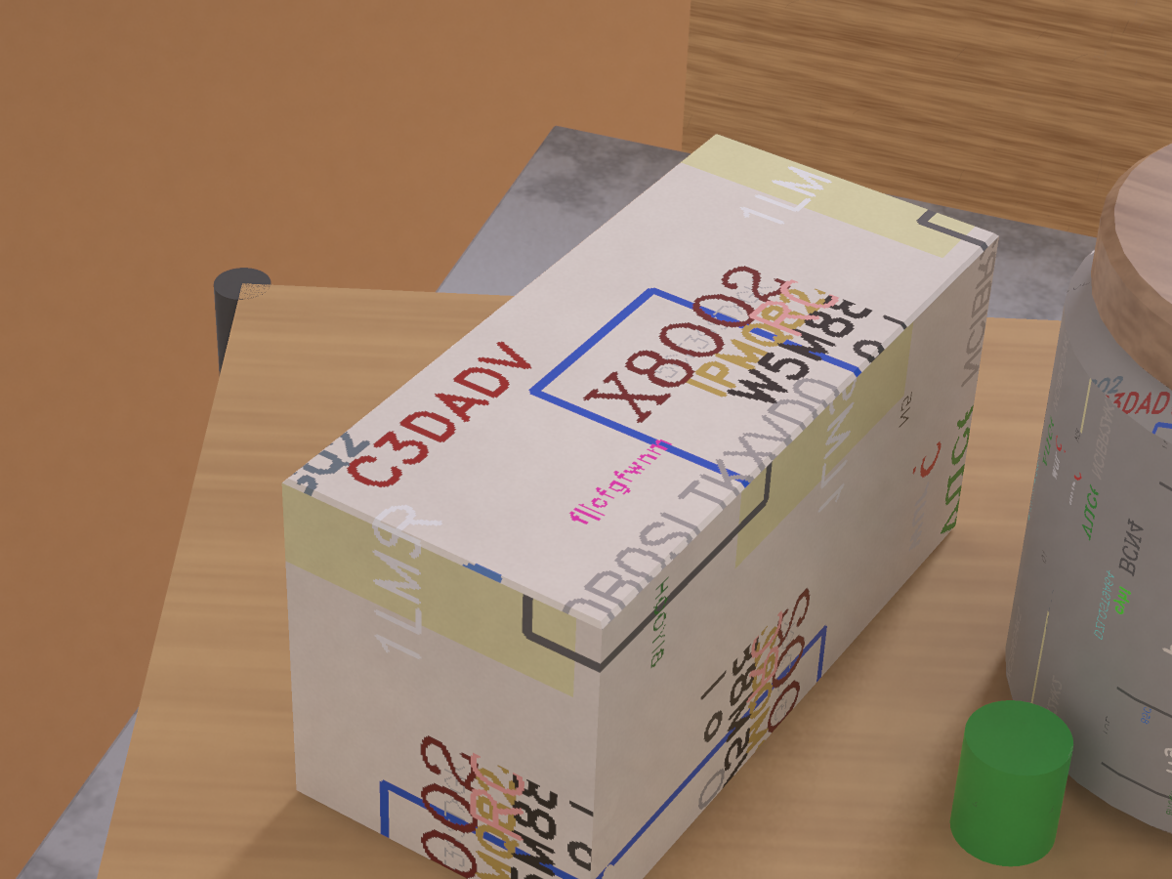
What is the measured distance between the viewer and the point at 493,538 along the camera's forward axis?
42.7 centimetres

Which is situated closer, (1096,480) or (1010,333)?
(1096,480)

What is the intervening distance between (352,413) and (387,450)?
0.130 metres

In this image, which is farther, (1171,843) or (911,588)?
(911,588)

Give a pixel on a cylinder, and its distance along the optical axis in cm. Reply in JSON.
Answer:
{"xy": [1011, 782], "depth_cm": 46.0}

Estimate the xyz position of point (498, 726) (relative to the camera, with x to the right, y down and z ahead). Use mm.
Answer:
(-14, 47, 438)

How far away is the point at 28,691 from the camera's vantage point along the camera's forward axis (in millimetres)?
1887

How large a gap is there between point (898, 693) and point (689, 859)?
2.39 inches

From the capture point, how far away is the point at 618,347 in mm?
470

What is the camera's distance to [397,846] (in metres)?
0.472

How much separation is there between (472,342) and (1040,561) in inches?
4.29

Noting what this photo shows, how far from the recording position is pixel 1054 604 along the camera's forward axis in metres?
0.472

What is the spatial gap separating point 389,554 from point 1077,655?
4.96 inches

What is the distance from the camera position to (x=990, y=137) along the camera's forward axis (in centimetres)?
141.3

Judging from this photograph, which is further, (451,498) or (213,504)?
(213,504)

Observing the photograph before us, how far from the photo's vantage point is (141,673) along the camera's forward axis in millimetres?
1906

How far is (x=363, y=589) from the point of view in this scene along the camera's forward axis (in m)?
0.440

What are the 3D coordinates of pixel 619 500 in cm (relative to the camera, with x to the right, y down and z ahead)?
(0.6, 1.0, 43.6)
